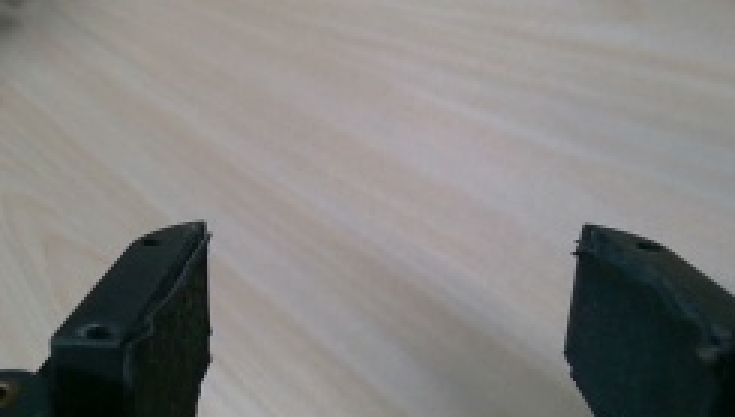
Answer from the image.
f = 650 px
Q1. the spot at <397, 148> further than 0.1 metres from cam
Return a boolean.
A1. true

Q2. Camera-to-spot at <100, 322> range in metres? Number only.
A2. 0.069

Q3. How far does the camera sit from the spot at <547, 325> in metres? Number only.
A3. 0.161

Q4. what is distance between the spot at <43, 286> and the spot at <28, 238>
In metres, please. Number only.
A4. 0.028

